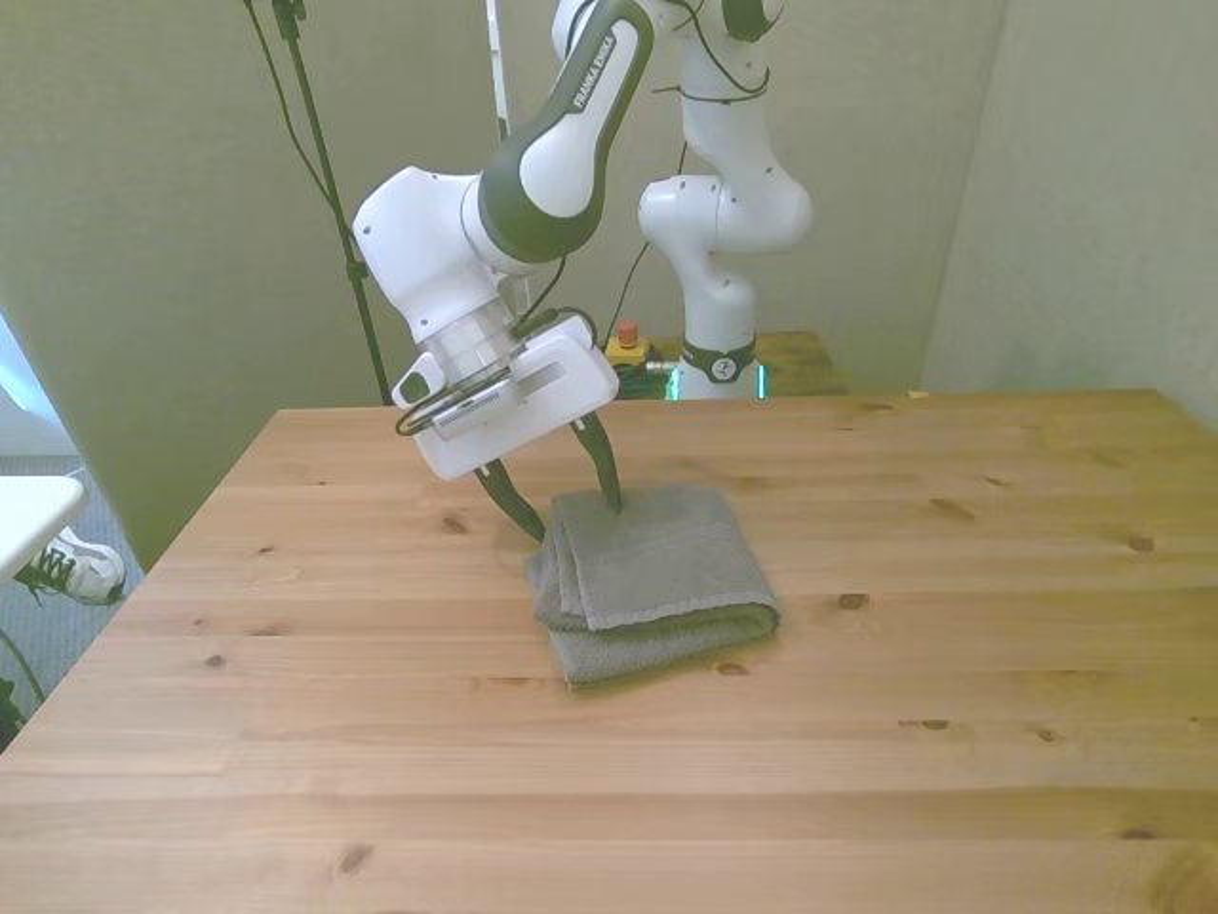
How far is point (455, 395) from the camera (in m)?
0.679
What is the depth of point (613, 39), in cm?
62.6
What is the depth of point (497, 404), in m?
0.680
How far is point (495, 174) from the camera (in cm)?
57.3
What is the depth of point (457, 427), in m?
0.695
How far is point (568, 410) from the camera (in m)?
0.665
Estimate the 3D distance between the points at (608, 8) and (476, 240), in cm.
22.3
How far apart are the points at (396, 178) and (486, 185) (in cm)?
8.9
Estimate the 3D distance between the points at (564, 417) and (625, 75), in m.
0.293
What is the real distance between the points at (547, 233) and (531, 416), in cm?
16.6
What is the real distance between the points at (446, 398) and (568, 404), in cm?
11.1
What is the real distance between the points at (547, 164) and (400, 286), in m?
0.159
